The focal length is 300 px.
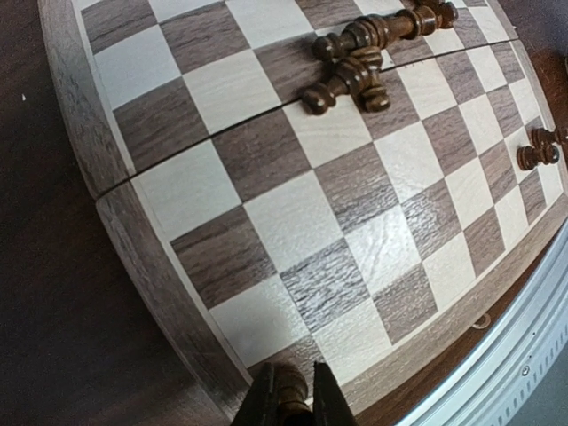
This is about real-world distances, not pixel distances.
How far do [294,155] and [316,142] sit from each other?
1.1cm

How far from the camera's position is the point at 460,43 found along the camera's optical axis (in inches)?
5.35

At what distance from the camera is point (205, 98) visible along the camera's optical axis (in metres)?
0.105

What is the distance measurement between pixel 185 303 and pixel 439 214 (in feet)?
0.391

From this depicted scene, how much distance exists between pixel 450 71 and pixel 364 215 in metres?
0.097

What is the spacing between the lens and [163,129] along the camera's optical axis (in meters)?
0.102

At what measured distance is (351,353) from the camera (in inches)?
4.84

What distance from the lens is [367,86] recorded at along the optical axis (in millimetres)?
110

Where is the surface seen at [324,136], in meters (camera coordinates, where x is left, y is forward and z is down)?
(-0.013, 0.117, -0.034)

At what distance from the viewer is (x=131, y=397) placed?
0.400 ft

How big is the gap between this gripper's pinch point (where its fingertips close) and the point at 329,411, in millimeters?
30

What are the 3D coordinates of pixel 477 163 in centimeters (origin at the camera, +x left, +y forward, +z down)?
(-10.0, 13.8, -3.1)

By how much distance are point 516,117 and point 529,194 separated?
5.1 cm

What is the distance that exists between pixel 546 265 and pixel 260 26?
27.8 cm

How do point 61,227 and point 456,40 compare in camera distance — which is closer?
point 61,227

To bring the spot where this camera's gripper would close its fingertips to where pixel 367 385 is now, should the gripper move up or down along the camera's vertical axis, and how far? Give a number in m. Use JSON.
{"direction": "down", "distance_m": 0.025}

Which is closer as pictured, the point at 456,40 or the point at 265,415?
the point at 265,415

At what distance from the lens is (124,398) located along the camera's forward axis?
121 millimetres

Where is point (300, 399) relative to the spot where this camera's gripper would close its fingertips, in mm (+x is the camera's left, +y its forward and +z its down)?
(-2, 1, 10)

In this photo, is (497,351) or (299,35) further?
(497,351)

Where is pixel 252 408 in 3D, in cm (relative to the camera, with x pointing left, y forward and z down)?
(1.0, 6.5, 4.7)

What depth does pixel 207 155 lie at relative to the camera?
106mm

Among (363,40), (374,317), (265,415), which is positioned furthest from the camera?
(374,317)

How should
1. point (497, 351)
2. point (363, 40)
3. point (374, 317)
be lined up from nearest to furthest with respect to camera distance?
point (363, 40) < point (374, 317) < point (497, 351)

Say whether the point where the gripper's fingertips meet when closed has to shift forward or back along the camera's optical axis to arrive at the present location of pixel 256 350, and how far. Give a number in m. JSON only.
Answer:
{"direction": "forward", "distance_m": 0.019}

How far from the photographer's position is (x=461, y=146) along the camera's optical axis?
13.5 cm

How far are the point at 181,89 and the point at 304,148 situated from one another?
54 millimetres
